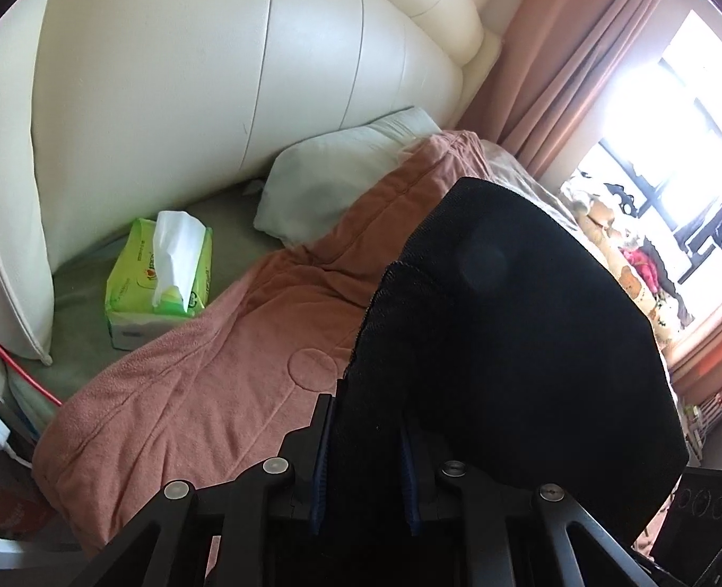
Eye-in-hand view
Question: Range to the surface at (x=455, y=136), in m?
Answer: around 0.657 metres

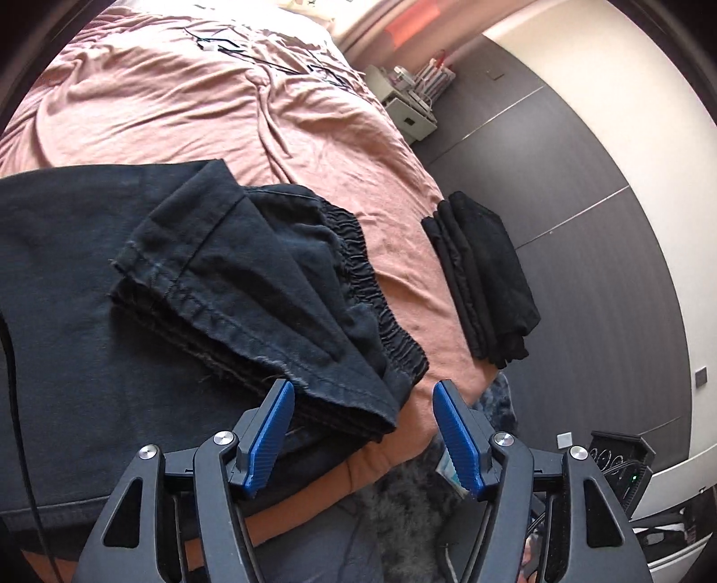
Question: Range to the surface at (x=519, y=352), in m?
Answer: around 0.459 metres

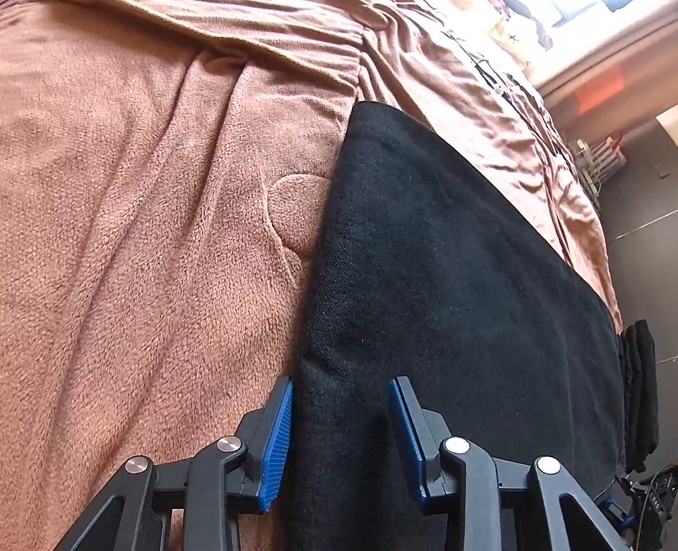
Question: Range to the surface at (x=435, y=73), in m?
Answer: around 0.343 metres

